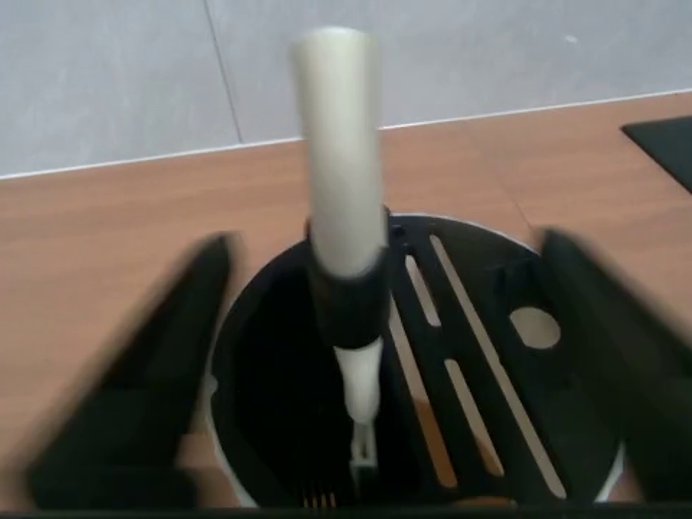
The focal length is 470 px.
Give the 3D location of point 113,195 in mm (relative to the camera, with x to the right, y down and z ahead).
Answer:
(-291, -80, 588)

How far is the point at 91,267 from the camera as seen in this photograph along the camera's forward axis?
1.638 ft

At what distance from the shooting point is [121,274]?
49.1 cm

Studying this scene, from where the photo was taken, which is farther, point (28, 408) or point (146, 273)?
point (146, 273)

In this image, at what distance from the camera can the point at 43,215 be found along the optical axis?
0.56 meters

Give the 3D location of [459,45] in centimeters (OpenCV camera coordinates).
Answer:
(14.5, -27.3, 59.5)

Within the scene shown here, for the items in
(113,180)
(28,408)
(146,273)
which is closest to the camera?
(28,408)

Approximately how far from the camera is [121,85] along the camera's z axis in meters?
0.58

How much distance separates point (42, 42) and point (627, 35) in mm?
709

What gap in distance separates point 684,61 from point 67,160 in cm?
83.1

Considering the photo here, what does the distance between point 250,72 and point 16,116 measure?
297 mm

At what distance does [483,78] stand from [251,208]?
1.161 feet

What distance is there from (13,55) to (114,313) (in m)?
0.33

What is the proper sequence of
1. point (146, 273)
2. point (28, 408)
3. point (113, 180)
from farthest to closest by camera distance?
1. point (113, 180)
2. point (146, 273)
3. point (28, 408)

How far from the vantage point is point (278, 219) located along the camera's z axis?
0.55 meters

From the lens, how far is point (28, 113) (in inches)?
23.05

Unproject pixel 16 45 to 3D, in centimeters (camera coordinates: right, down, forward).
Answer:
(-37.0, -24.0, 52.6)

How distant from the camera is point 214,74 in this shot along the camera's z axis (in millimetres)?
587

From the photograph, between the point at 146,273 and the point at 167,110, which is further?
the point at 167,110

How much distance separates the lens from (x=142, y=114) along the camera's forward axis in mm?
613

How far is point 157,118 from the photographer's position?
62.0 centimetres

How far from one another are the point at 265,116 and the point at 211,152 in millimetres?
89
